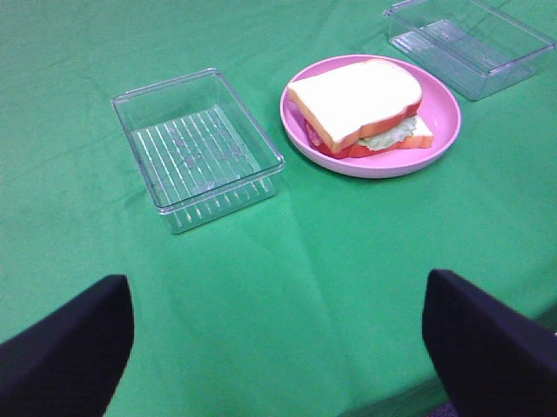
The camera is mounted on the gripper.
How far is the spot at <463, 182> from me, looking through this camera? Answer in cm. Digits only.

47.2

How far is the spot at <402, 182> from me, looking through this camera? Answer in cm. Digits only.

47.3

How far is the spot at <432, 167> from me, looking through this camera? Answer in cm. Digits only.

48.7

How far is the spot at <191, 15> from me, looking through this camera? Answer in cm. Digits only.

72.1

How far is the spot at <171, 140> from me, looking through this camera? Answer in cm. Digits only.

52.1

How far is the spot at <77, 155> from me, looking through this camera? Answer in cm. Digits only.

50.6

